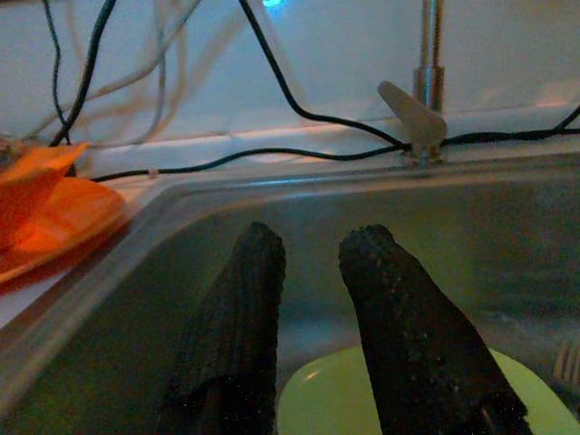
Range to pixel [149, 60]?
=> 369 millimeters
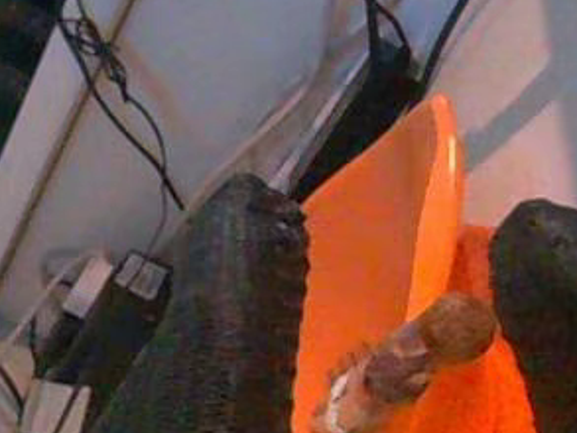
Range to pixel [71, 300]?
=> 666 millimeters
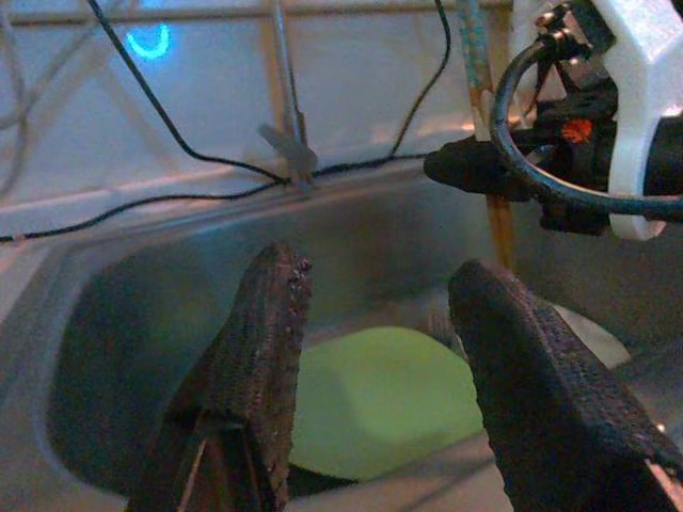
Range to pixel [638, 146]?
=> 158 millimeters
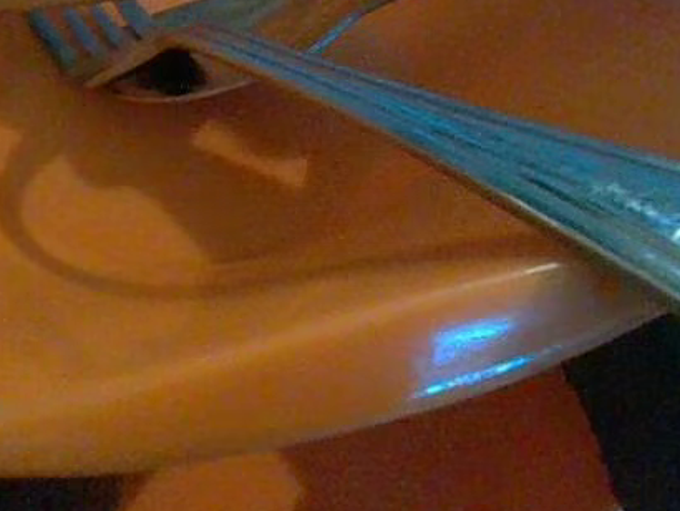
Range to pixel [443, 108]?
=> 65 millimeters
